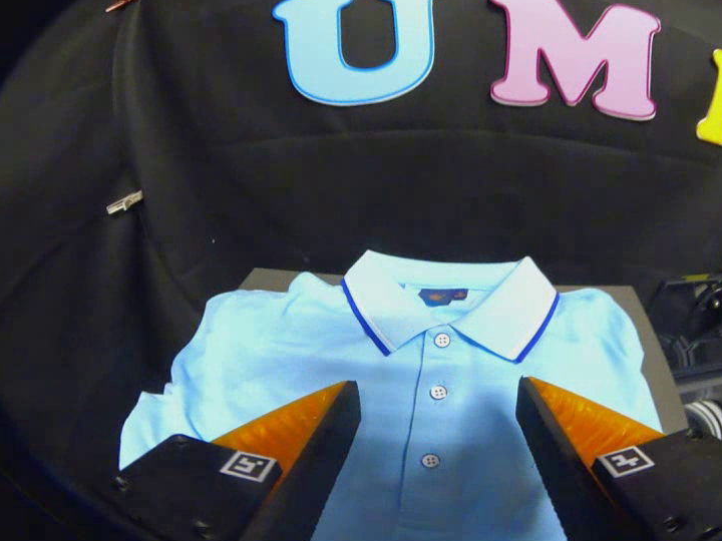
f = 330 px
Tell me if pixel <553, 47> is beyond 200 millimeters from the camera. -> yes
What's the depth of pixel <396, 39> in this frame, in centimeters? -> I'd say 44.4 centimeters.
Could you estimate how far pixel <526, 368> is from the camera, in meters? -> I'd say 0.168 meters.
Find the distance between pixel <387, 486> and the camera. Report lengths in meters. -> Maybe 0.132 meters.
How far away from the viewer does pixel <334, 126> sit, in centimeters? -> I'd say 59.7 centimeters.
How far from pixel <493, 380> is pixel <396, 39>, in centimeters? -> The distance is about 60.9 centimeters.
